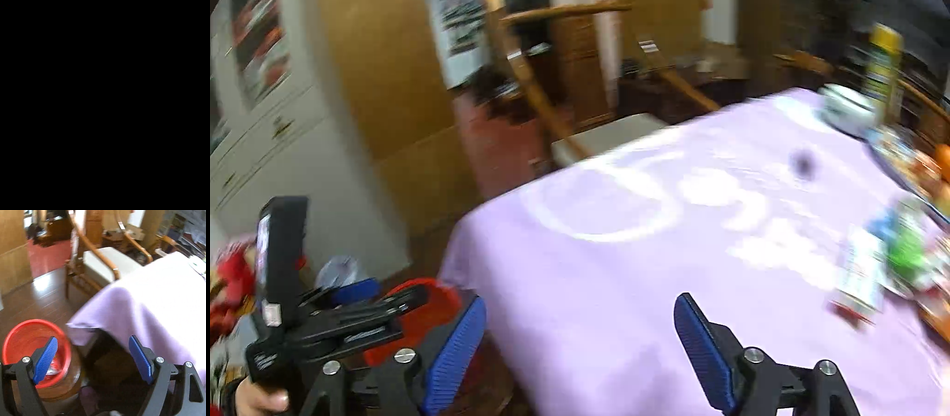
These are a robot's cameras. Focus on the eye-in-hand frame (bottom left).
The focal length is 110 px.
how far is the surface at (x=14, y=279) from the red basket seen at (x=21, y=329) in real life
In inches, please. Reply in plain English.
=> The direct distance between the red basket seen at (x=21, y=329) and the surface at (x=14, y=279) works out to 48.6in.
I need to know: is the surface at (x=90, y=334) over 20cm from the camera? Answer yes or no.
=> Yes.
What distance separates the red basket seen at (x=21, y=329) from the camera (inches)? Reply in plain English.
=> The red basket seen at (x=21, y=329) is at a depth of 11.2in.
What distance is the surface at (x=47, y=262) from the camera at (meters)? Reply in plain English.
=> Along the camera's viewing axis, the surface at (x=47, y=262) is 1.676m out.
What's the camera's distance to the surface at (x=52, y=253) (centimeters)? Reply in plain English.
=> The surface at (x=52, y=253) appears at a camera distance of 189.2cm.
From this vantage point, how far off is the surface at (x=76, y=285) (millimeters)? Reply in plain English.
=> The range from the camera to the surface at (x=76, y=285) is 826mm.
